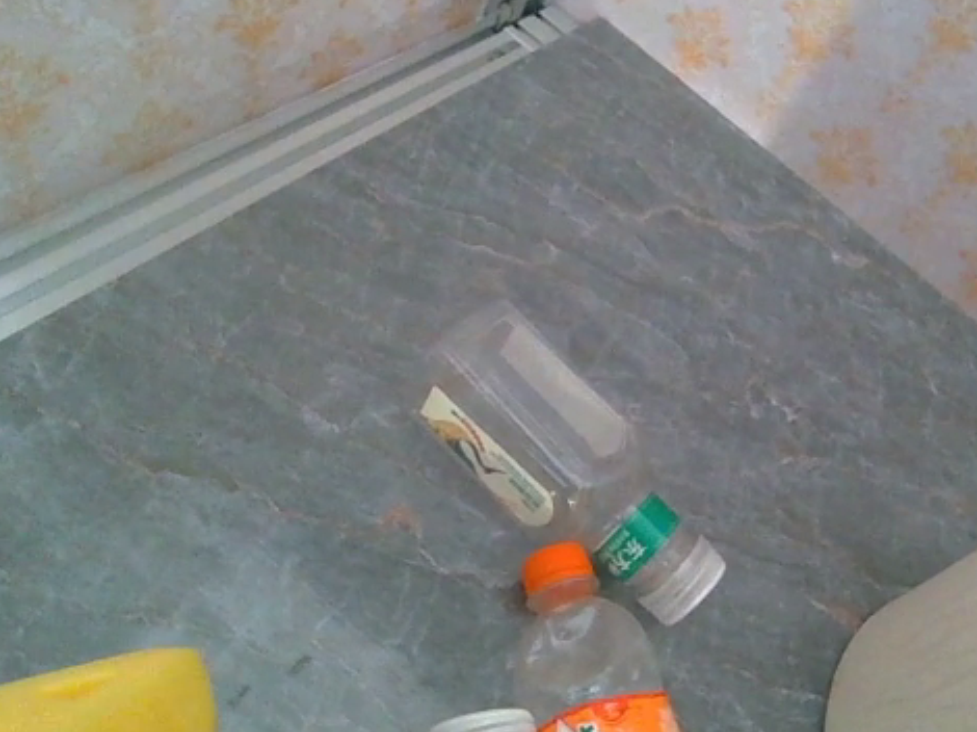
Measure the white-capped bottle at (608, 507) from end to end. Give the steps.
Real span ≈ 15.9 cm
Edge pixels: (441, 340), (701, 600)
Span in the image = √((701 - 441)² + (600 - 340)²) = 368 px
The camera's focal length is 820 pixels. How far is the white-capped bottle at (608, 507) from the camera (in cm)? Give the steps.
Depth = focal length · real span / span in the image = 820 · 15.9 / 368 = 35.4 cm
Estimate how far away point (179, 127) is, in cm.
46.7
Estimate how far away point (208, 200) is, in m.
0.424
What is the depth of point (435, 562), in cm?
36.0
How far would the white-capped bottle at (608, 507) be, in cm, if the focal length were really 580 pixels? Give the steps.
Depth = focal length · real span / span in the image = 580 · 15.9 / 368 = 25.1 cm
